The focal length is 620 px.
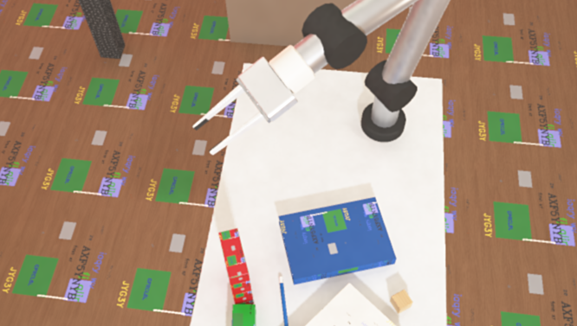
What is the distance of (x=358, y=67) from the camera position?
2.510 metres

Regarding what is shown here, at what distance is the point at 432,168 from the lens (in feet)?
4.824

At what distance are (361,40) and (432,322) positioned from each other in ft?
1.958

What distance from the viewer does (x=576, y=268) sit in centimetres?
205.3

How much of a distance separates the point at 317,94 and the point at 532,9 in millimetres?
1527

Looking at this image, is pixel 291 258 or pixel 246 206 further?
pixel 246 206

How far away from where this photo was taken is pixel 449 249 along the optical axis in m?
2.090

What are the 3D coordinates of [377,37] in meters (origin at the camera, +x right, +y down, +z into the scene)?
(0.372, -0.527, 2.596)

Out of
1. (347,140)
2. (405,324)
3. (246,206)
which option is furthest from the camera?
(347,140)

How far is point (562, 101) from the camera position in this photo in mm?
2411

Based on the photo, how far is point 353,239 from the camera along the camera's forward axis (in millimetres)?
1343

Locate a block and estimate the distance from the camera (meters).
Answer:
(401, 301), 1.268 meters

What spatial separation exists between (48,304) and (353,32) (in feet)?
4.805

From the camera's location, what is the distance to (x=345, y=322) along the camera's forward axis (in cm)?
124.2

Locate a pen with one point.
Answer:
(284,308)

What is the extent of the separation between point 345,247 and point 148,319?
0.910 meters

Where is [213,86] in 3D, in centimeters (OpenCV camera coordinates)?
(-30.1, -30.6, 246.5)

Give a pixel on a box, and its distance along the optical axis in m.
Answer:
(236, 266), 1.158 m

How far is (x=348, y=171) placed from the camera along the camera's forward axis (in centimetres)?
146.7

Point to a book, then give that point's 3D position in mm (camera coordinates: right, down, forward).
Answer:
(335, 240), at (102, 168, 1341)
